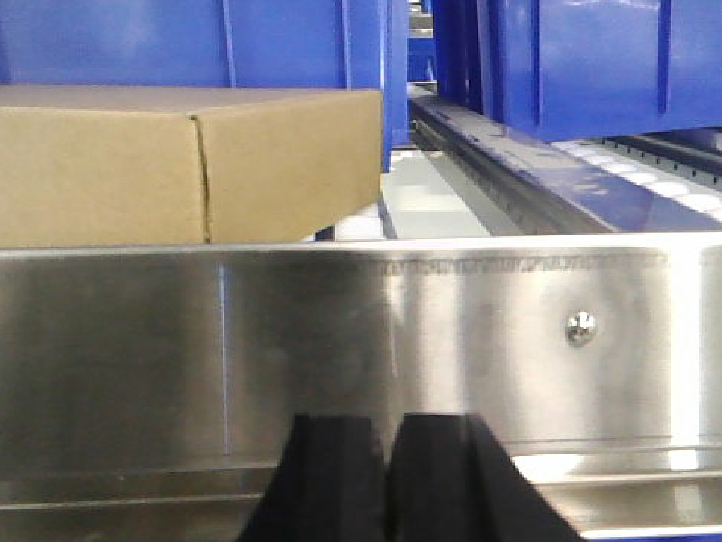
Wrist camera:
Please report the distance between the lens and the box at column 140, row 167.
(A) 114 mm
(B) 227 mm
B
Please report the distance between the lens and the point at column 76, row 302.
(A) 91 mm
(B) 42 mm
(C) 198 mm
C
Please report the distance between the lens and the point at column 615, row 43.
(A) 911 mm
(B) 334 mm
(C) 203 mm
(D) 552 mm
D
